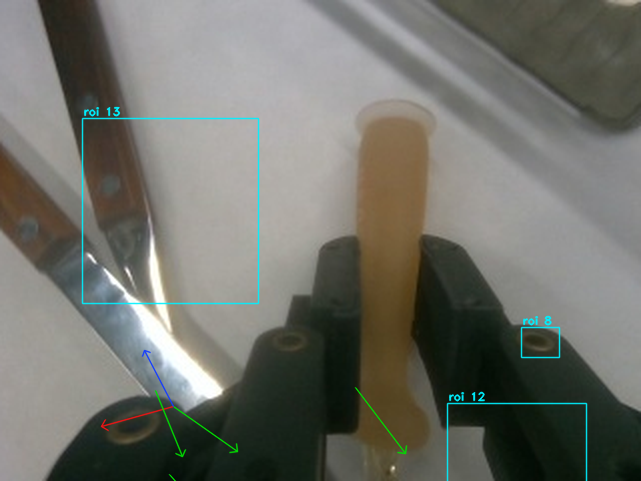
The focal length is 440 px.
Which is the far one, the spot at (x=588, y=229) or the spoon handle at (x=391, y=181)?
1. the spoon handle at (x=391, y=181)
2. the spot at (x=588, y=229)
2
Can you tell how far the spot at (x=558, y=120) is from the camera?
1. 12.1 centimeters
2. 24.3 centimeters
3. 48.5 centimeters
1
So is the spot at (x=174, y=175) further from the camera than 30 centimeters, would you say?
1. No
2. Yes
1
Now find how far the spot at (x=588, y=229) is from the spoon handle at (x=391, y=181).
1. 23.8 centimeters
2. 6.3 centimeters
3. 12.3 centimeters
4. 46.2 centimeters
2
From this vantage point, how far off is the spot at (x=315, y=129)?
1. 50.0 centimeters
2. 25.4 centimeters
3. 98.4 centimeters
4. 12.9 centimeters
4
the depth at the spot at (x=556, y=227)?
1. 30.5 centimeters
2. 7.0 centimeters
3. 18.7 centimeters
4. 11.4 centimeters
4
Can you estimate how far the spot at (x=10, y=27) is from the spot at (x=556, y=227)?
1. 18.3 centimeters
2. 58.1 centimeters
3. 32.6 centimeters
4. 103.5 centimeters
1
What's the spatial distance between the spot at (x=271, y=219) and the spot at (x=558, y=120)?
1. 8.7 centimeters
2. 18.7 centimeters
1
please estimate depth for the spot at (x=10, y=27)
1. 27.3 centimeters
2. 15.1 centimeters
2
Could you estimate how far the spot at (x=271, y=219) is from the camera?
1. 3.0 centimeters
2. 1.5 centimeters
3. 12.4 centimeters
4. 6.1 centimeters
3
